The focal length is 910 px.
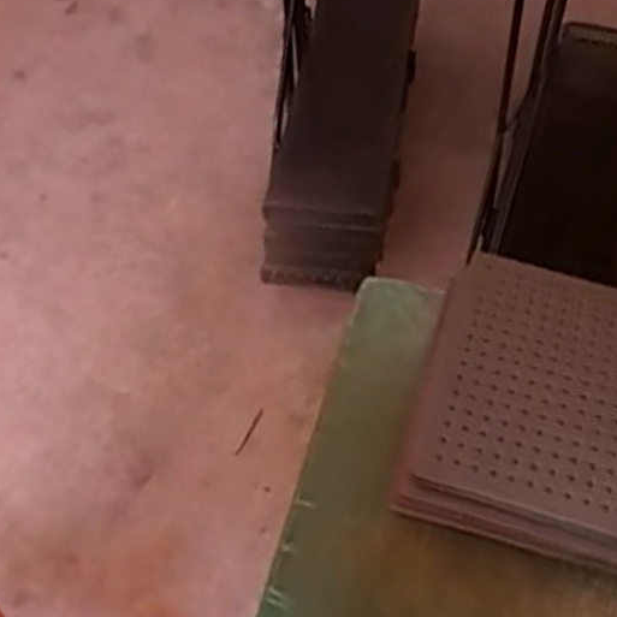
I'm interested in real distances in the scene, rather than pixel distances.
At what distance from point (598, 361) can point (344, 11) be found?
3.460 ft

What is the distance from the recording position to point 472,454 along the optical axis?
17.26 inches

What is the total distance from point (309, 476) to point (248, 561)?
0.613 m

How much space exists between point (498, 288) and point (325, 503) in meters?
0.151

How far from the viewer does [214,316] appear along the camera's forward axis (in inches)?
46.64

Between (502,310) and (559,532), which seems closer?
(559,532)

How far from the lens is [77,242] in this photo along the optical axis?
4.110 ft

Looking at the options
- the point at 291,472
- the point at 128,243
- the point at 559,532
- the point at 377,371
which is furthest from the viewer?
the point at 128,243

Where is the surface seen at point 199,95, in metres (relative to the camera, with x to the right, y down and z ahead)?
(-0.171, -0.332, 1.393)

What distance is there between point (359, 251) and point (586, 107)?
518 millimetres

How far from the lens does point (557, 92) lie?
1396mm

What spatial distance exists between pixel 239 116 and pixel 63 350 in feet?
1.523

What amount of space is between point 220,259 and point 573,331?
0.782 meters

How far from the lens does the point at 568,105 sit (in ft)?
4.579

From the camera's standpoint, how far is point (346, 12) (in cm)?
139.1

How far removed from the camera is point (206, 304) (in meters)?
1.193

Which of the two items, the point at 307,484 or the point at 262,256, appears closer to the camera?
the point at 307,484

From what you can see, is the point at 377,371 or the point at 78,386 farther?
the point at 78,386

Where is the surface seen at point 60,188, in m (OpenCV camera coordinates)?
(-0.354, -0.173, 1.295)

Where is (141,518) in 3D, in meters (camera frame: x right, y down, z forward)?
(-0.187, 0.234, 1.057)

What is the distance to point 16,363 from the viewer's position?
3.721ft

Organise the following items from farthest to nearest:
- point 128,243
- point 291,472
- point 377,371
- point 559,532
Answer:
1. point 128,243
2. point 291,472
3. point 377,371
4. point 559,532

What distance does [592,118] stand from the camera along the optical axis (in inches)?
54.17
